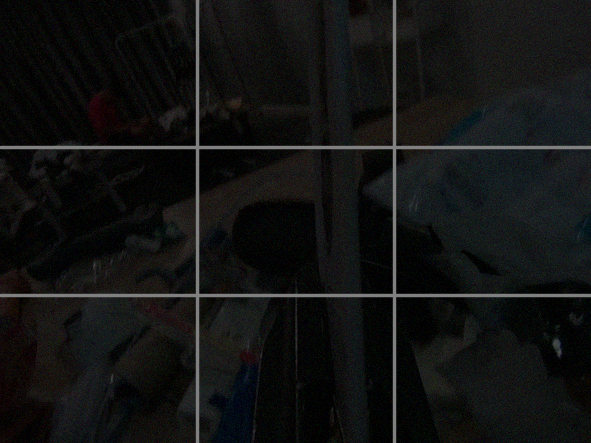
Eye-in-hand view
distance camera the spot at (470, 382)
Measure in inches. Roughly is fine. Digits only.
7
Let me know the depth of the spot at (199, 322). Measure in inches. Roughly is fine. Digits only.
13
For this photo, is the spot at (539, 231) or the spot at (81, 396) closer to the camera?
spot at (539, 231)
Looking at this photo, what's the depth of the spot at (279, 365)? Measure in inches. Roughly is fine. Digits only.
3
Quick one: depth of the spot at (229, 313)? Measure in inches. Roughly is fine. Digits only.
12
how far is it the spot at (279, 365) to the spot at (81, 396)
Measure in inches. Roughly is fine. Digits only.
12
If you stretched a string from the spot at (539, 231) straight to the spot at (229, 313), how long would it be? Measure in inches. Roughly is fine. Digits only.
9
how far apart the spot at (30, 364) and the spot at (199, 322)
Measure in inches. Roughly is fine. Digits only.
5
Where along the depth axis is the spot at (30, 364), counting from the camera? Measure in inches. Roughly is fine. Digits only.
11
